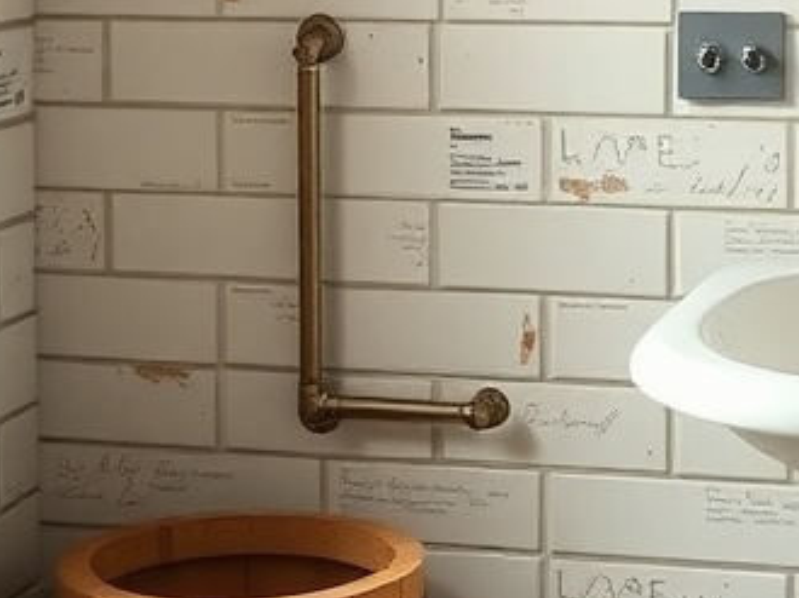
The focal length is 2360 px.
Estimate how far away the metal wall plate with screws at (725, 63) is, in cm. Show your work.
Edge pixels: (676, 58), (787, 58)
Physical size: about 14.4 cm
Apparent size = 787 - 676 = 111 px
Depth = focal length * physical size / apparent size = 2360 * 14.4 / 111 = 306.2 cm
